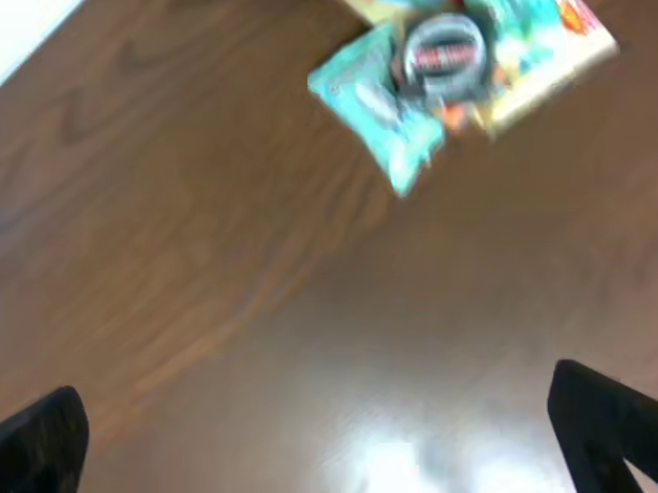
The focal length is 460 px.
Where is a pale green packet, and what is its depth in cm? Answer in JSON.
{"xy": [398, 130], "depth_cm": 36.2}
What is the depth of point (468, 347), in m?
0.39
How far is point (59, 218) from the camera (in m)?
0.46
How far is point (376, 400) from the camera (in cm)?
40.5
